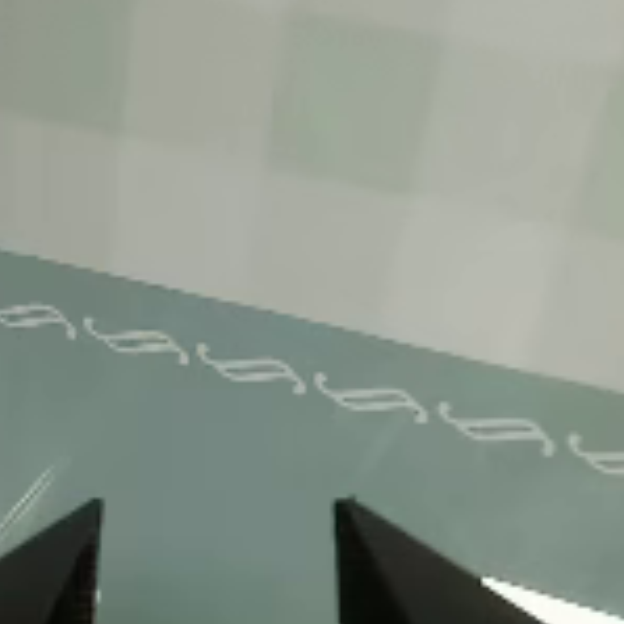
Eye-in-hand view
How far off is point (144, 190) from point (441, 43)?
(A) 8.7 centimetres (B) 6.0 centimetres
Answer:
A
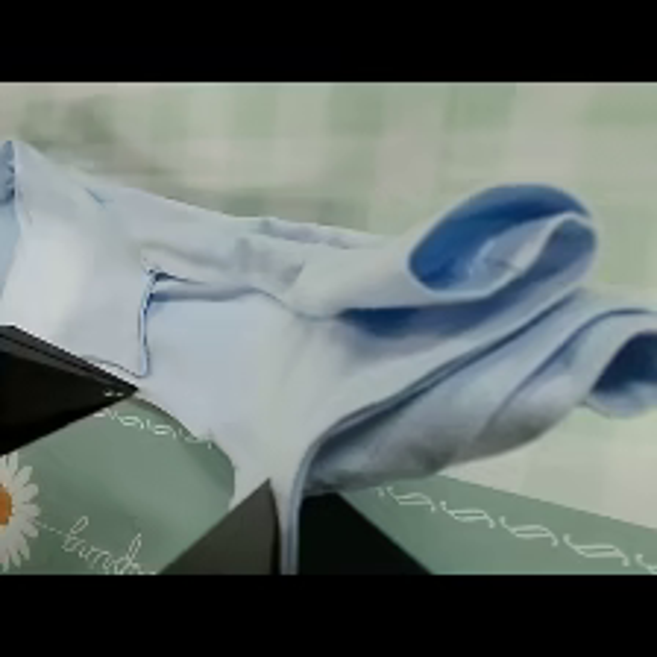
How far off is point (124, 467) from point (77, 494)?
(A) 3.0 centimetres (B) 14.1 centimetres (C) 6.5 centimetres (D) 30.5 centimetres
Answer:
C
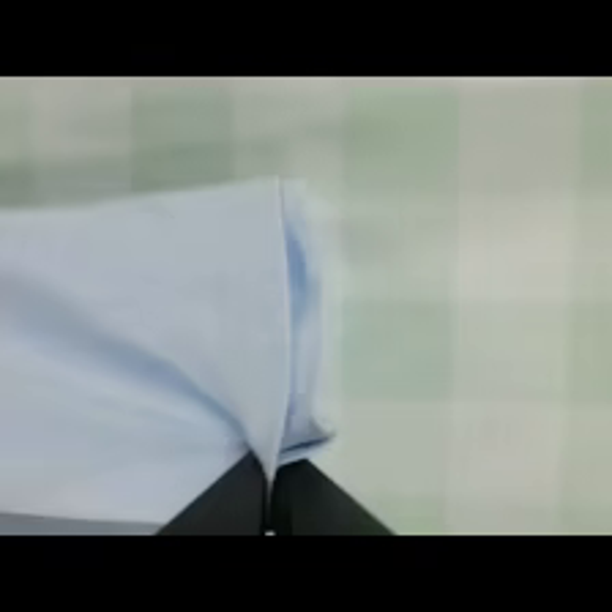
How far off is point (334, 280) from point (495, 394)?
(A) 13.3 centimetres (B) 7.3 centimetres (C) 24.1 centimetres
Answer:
B
